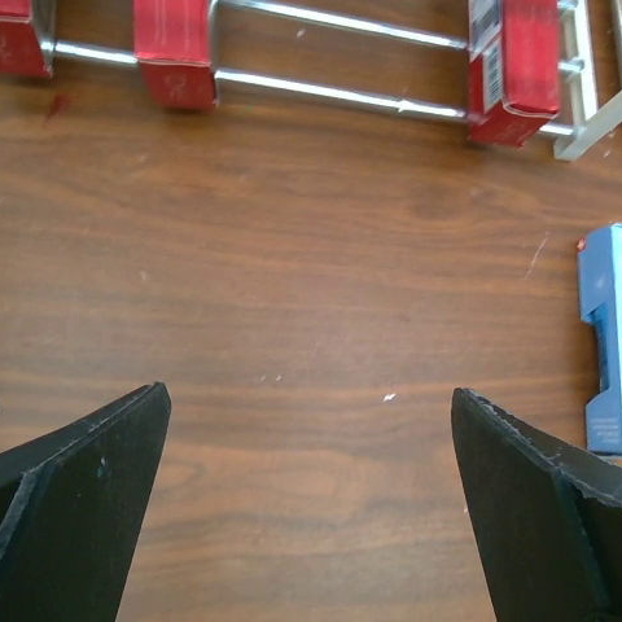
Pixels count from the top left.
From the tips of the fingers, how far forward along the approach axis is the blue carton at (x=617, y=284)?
16.5 cm
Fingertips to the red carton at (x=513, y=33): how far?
29.4 cm
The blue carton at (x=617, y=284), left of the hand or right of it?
right
